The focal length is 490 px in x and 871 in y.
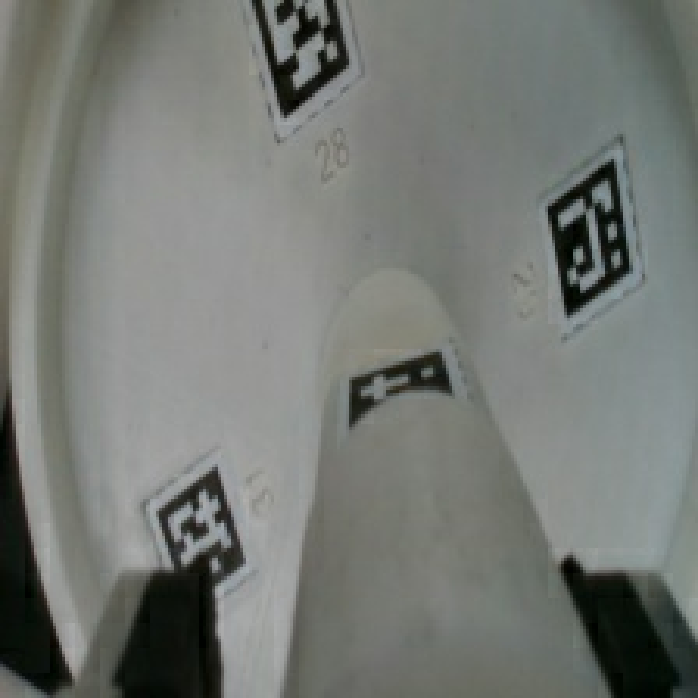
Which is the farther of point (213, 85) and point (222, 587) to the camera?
point (222, 587)

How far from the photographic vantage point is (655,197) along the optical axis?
5.53 inches

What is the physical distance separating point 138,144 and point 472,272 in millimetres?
94

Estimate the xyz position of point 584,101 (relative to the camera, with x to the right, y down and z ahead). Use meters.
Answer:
(0.063, -0.037, 0.136)

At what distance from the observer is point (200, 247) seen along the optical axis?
0.138m

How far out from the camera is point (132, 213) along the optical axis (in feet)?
0.445

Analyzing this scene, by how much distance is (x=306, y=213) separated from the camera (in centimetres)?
13.8

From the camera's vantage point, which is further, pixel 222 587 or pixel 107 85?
pixel 222 587

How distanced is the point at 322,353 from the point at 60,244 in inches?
2.86

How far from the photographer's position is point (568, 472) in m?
0.152

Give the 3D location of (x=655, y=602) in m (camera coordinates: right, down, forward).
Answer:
(0.047, 0.023, 0.076)

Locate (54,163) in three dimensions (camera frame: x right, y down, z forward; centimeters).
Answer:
(-7.5, -2.5, 12.3)

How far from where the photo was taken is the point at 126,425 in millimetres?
144

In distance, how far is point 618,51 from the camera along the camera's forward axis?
0.134m

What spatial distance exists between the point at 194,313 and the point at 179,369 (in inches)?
0.42

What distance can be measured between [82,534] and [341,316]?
85 millimetres

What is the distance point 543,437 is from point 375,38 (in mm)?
83

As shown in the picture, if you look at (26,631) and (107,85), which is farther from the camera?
(26,631)

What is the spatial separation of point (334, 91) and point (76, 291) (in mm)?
78

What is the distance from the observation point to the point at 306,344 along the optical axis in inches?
5.63

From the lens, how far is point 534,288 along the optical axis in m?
0.143
